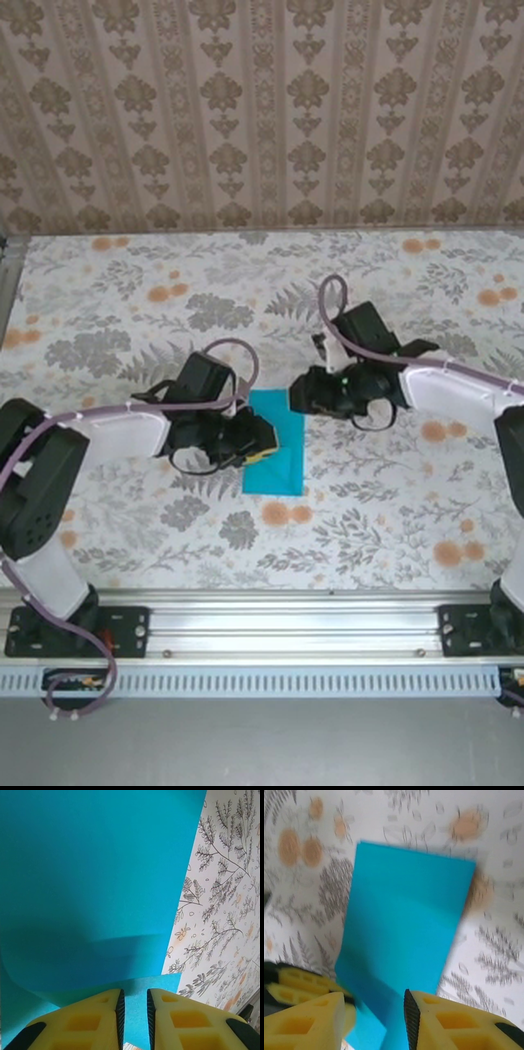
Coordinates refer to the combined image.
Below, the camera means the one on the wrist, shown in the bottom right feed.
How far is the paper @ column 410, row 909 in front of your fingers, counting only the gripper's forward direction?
The gripper's remaining advance to be level with the paper @ column 410, row 909 is 7.0 centimetres.

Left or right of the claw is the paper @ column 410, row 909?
In this image, the paper @ column 410, row 909 sits on the gripper's right.

